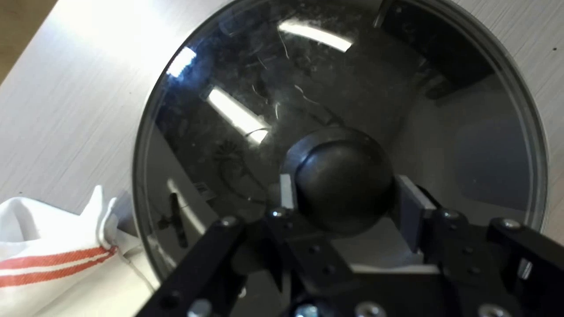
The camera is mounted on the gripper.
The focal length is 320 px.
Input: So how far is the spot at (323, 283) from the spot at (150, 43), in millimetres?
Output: ~309 mm
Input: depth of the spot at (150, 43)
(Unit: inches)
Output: ~12.5 in
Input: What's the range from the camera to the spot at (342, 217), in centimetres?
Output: ~15.4 cm
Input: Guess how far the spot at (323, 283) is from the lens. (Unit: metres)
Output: ~0.084 m
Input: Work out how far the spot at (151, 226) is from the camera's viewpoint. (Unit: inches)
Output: ~8.0 in
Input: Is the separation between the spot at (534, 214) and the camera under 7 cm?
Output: no
